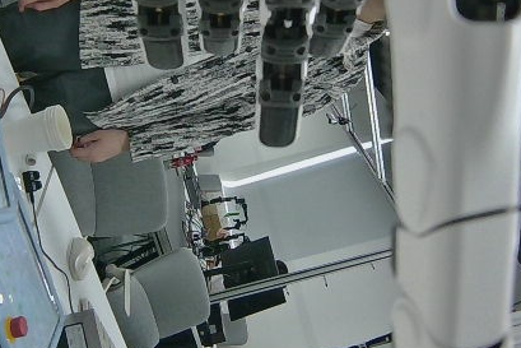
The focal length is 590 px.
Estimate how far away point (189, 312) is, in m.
2.597
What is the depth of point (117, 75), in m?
1.406
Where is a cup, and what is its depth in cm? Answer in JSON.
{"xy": [43, 131], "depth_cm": 103.0}
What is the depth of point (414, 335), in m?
0.113
